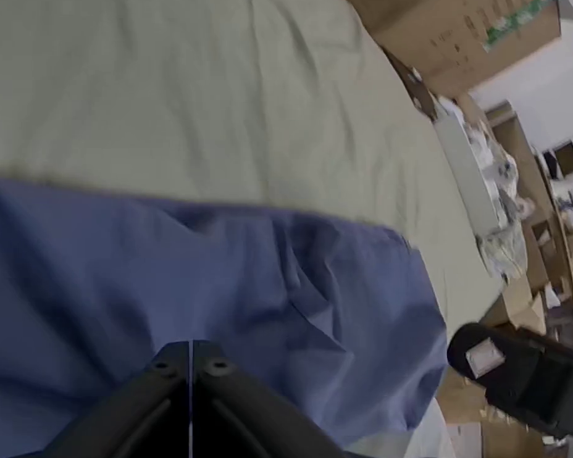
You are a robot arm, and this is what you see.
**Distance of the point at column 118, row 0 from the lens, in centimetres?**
~19.5 centimetres

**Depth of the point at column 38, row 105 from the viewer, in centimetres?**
~13.4 centimetres

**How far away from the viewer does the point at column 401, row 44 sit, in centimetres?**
~73.0 centimetres

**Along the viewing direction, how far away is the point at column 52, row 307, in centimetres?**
~11.3 centimetres

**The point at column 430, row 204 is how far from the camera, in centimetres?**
~52.1 centimetres

